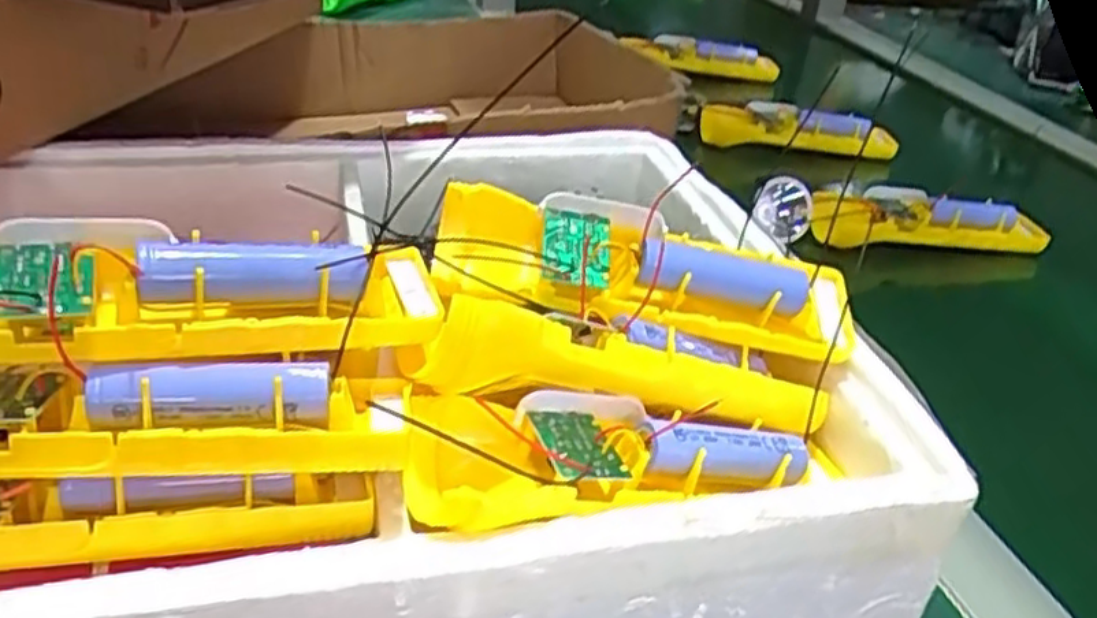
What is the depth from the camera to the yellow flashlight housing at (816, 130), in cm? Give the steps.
Edge pixels: (698, 122), (897, 140)
True span across the view: about 16.9 cm
Apparent span = sqrt((897 - 698)^2 + (140 - 122)^2) = 200 px
Focal length: about 890 px
Depth = focal length * true span / apparent span = 890 * 16.9 / 200 = 75.2 cm
